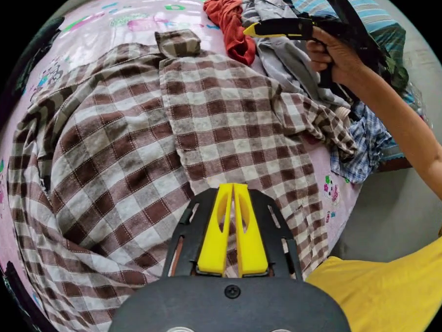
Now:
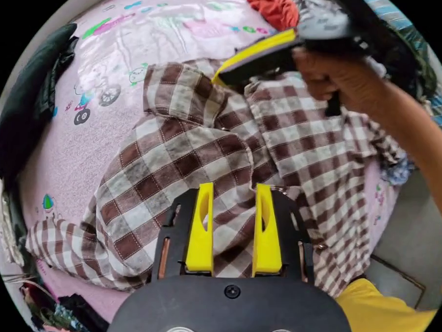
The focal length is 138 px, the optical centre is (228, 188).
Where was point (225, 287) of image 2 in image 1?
on the gripper
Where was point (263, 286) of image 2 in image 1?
on the gripper
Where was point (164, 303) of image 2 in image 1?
on the gripper
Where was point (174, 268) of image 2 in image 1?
on the gripper
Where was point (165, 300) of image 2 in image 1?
on the gripper
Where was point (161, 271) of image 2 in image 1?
on the gripper
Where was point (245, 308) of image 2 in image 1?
on the gripper
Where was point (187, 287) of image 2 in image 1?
on the gripper
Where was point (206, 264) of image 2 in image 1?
on the gripper
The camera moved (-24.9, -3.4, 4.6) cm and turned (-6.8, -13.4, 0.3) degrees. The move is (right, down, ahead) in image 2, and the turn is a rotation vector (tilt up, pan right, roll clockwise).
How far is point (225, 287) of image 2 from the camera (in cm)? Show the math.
Same point in image 1: it moves with the camera, so can't triangulate
Depth by eye ≈ 4.8 cm
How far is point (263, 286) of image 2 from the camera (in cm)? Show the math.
Same point in image 1: it moves with the camera, so can't triangulate
Depth by eye ≈ 4.8 cm
